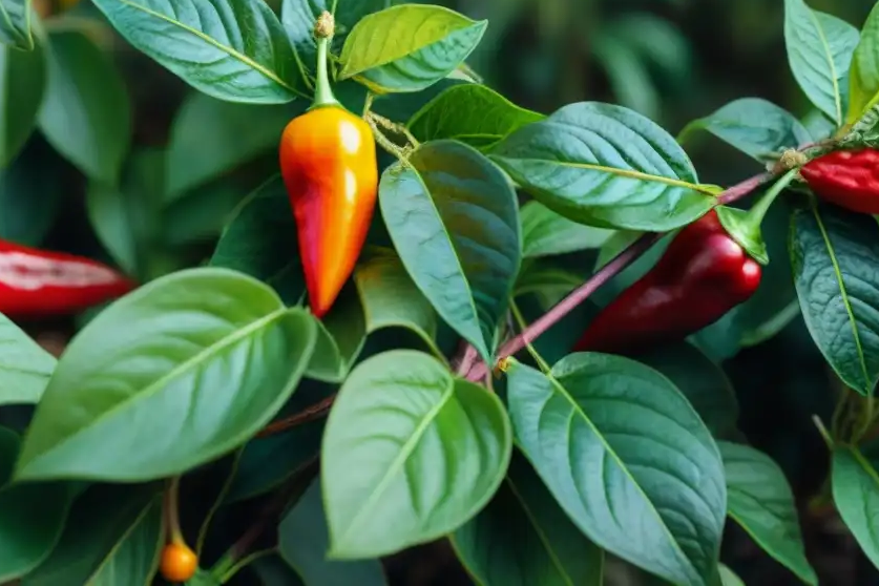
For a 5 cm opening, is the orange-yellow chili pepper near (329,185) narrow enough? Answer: Yes.
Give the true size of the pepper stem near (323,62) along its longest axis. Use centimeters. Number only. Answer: 2.1
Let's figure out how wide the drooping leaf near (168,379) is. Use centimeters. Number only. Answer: 3.6
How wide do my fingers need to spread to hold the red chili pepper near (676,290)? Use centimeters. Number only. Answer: 1.8
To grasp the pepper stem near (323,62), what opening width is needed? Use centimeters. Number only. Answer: 0.3
